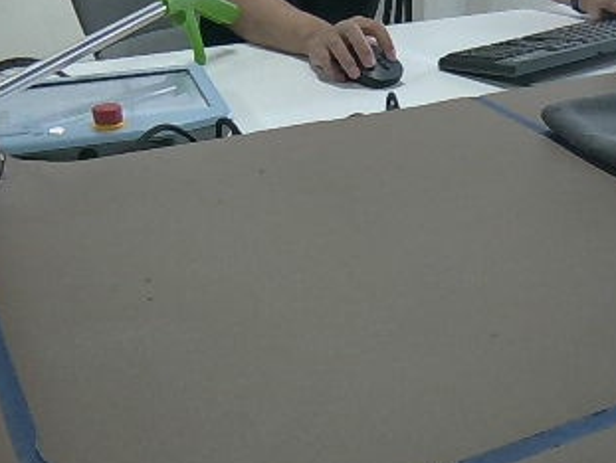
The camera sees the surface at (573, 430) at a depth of 13.8 inches.
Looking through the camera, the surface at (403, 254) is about 19.7 inches away.
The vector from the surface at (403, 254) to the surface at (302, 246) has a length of 2.3 inches.
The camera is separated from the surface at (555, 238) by 20.1 inches.
